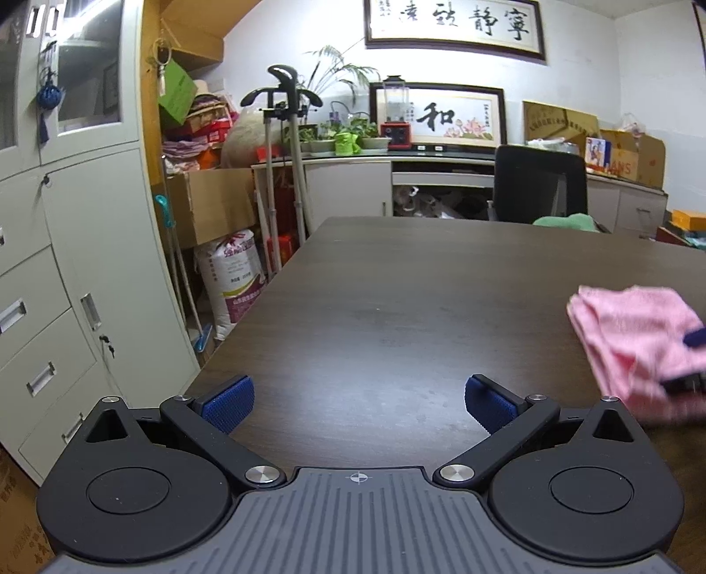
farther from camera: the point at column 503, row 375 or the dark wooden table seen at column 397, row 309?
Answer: dark wooden table seen at column 397, row 309
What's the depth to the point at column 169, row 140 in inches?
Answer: 62.1
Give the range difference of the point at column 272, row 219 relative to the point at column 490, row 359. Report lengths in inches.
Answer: 46.1
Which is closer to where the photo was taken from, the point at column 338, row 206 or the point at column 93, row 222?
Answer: point at column 93, row 222
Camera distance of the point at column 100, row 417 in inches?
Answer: 2.7
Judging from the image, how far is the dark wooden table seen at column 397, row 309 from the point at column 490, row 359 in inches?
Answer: 4.1
